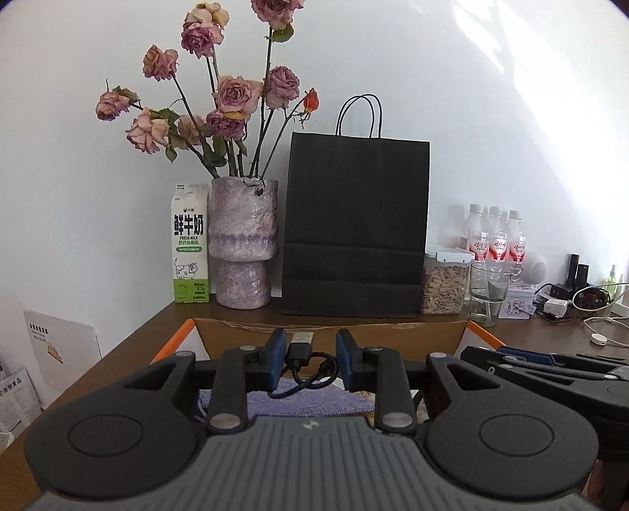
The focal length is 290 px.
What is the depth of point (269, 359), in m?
0.104
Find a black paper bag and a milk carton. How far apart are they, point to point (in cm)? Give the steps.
Black paper bag: at (357, 195), depth ≈ 49.5 cm
Milk carton: at (188, 206), depth ≈ 51.1 cm
Gap in the image plane ≈ 30.9 cm
Depth gap = 51.1 - 49.5 = 1.6 cm
Distance = √(gap in the image plane² + depth gap²) = √(30.9² + 1.6²) = 30.9 cm
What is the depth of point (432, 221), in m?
0.603
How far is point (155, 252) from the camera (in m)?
0.621
